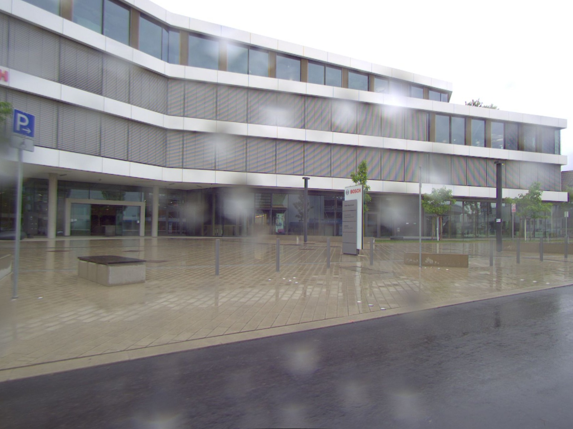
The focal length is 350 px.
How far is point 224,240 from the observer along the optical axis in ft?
106

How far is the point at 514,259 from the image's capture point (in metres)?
13.2

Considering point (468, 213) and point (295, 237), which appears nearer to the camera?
point (295, 237)

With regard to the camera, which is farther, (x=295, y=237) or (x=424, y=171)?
(x=424, y=171)

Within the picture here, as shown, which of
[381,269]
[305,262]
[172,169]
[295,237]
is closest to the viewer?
[381,269]

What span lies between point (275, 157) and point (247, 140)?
2941mm

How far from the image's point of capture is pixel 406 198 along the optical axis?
36982 millimetres

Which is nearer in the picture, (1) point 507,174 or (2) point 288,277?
(2) point 288,277

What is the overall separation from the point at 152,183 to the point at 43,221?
888 centimetres

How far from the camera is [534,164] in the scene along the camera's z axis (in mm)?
40913

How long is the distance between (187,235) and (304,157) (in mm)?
12459

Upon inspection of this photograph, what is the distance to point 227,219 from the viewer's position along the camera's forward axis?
107 feet

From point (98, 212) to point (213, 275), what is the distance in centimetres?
4544

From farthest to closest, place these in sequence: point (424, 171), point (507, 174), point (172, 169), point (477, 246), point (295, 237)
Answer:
point (507, 174), point (424, 171), point (172, 169), point (295, 237), point (477, 246)

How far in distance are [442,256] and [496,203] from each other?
874cm

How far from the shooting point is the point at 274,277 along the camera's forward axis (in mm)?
10107

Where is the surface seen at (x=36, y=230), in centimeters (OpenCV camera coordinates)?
(-2013, 124, 2872)

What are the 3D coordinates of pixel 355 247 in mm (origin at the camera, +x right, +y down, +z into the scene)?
(3024, 1370, 15343)

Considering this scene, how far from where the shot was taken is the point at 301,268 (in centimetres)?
1010

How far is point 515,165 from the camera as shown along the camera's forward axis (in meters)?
39.9

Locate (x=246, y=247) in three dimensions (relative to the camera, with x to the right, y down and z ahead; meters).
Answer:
(-3.71, 2.93, 32.84)

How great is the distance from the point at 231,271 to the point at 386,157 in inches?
1151

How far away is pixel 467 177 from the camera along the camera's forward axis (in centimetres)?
3811
